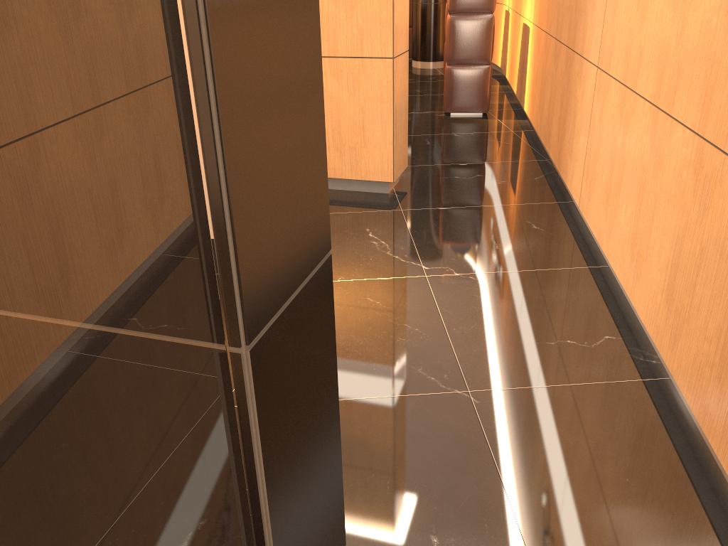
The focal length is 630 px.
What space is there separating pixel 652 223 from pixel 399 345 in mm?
1146

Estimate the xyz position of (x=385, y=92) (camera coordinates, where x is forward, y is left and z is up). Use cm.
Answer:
(415, -14, 119)

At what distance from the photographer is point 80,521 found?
58 centimetres

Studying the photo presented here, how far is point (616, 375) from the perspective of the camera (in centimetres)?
248

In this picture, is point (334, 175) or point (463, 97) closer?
point (334, 175)

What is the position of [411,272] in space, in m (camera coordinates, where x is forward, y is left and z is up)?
(3.35, -0.26, 0.00)

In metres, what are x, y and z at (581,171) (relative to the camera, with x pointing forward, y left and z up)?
(3.82, -1.32, 0.61)

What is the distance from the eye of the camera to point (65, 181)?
544 mm

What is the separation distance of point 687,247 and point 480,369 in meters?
0.88

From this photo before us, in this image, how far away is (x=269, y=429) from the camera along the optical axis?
1117 millimetres

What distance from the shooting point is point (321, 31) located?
162 inches

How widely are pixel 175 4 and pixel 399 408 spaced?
1810 mm

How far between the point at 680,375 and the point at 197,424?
6.28ft

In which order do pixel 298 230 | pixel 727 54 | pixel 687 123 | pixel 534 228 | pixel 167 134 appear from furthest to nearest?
1. pixel 534 228
2. pixel 687 123
3. pixel 727 54
4. pixel 298 230
5. pixel 167 134

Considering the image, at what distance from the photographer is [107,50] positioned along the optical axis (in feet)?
1.99

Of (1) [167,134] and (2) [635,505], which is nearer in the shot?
(1) [167,134]

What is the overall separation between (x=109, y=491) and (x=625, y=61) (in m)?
3.04

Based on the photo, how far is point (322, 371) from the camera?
1366 millimetres

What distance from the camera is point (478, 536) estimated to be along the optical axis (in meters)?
1.80

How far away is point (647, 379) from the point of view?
8.06 feet

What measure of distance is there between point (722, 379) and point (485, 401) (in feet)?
2.59

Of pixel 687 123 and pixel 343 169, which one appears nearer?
pixel 687 123

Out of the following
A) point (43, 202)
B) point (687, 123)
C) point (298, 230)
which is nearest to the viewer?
point (43, 202)
